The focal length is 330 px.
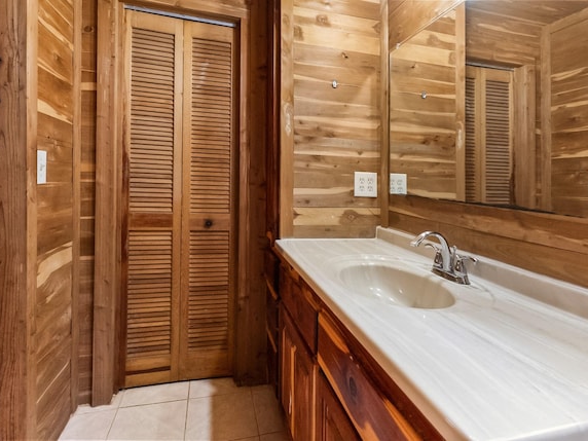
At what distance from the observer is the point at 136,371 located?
178cm

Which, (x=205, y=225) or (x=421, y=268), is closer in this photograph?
(x=421, y=268)

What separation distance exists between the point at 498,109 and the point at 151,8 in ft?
5.55

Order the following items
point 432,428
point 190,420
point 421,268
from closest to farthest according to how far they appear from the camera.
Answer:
point 432,428 < point 421,268 < point 190,420

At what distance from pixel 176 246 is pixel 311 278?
3.62ft

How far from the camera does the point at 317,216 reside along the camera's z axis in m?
1.59

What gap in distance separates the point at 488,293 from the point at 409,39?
1187mm

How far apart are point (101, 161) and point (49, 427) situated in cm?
116

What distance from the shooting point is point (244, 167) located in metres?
1.81

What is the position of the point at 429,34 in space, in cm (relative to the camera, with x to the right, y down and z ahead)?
(57, -79, 138)

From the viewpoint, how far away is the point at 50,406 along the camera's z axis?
139cm

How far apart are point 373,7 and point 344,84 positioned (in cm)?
42

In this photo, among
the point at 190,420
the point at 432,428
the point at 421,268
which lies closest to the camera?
the point at 432,428

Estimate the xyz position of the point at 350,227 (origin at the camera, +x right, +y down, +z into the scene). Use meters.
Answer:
(0.28, 0.04, 1.62)

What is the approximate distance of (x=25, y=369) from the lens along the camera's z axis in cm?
120

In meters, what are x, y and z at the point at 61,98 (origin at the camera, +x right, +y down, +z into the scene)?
(-0.99, -0.52, 1.43)

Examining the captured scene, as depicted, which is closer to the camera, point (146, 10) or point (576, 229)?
point (576, 229)

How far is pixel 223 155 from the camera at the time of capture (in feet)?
6.02

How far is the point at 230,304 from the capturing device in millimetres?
1877

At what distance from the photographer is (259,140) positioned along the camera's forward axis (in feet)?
6.01

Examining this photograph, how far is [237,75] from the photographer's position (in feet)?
5.95

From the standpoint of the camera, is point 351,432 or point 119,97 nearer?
point 351,432

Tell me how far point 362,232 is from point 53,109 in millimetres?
1449
